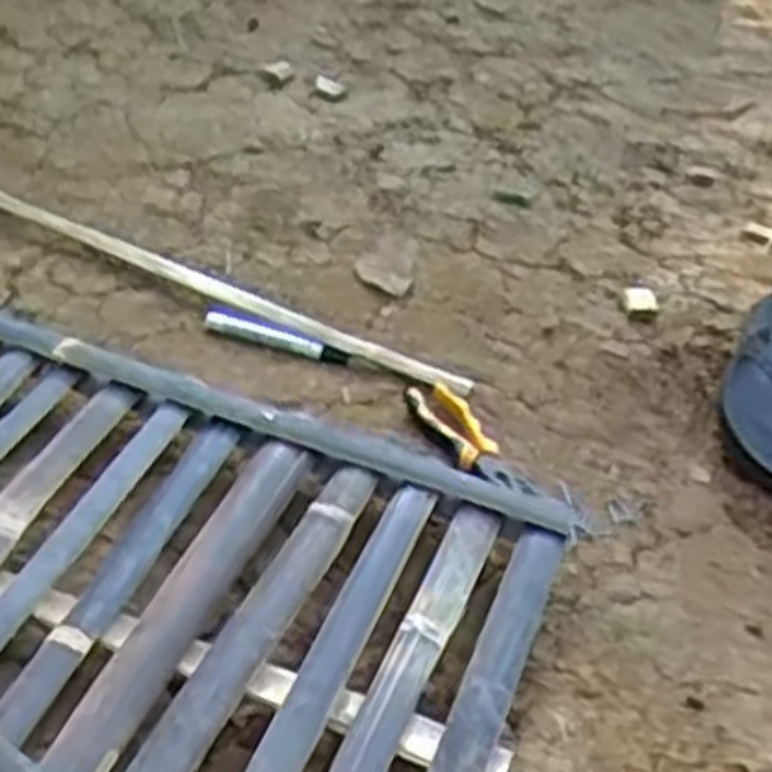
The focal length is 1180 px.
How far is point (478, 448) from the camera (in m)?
1.014
